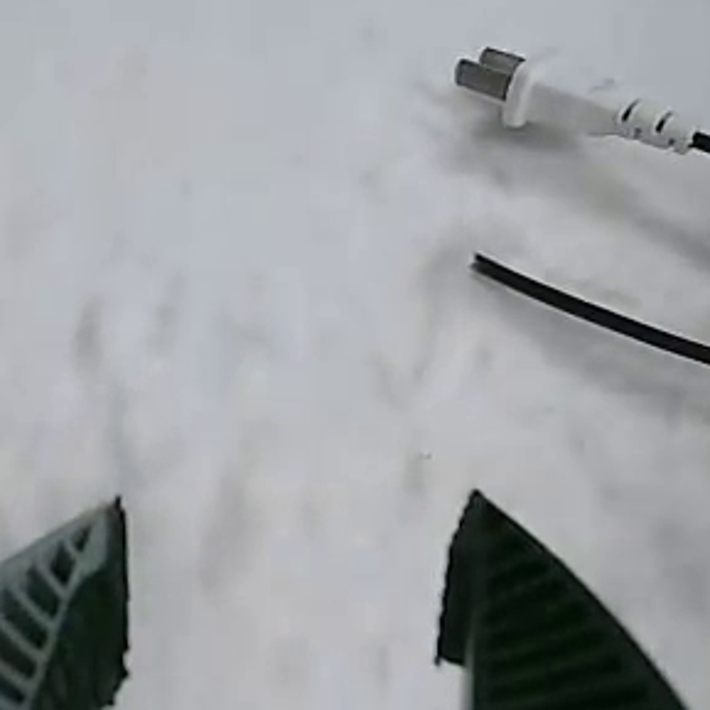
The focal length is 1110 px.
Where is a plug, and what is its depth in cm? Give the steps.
Position in the image: (544, 89)
Opposite edges: (456, 80), (677, 113)
Apparent span = √((677 − 456)² + (113 − 80)²) = 223 px
Actual span ≈ 4.8 cm
Depth = focal length × actual span / apparent span = 1110 × 4.8 / 223 = 23.9 cm
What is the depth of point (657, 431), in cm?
21.3
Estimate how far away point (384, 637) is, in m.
0.197
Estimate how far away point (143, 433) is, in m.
0.223
